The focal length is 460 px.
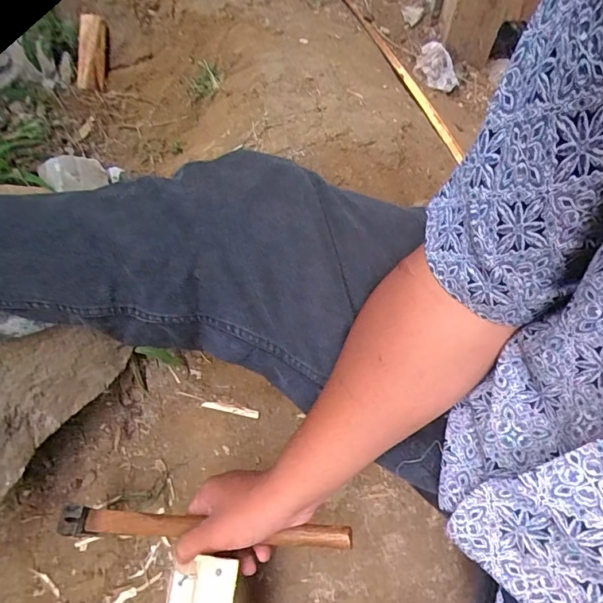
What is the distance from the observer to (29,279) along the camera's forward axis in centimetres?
41.4

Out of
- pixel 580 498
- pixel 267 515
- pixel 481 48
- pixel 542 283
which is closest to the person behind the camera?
pixel 580 498

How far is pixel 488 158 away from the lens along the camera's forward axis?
26.2cm

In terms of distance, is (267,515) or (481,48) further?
(481,48)

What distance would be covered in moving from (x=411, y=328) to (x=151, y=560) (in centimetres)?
40.7

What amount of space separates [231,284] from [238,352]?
0.08 meters

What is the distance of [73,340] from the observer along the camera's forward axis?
50.3 cm

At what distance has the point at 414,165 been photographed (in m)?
0.77

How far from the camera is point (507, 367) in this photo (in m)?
0.31

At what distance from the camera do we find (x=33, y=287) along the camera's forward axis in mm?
415

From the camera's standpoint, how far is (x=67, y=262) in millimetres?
414

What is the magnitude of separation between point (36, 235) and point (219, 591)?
342 mm

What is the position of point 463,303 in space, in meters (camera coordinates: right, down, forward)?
(0.108, 0.001, 0.306)

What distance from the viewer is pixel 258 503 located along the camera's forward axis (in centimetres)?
38.4

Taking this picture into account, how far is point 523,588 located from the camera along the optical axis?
0.27 meters

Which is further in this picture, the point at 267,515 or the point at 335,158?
the point at 335,158

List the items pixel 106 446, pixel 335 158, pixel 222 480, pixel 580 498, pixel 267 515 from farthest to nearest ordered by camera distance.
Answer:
pixel 335 158
pixel 106 446
pixel 222 480
pixel 267 515
pixel 580 498

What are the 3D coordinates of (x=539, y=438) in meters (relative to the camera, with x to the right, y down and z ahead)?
(0.149, 0.086, 0.287)

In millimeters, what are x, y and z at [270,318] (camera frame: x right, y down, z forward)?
(-26, 15, 396)

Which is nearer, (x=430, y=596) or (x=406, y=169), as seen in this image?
(x=430, y=596)

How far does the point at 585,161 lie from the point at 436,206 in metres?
0.11

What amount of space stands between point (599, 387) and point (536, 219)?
98 mm

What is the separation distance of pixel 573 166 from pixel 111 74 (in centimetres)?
96.0
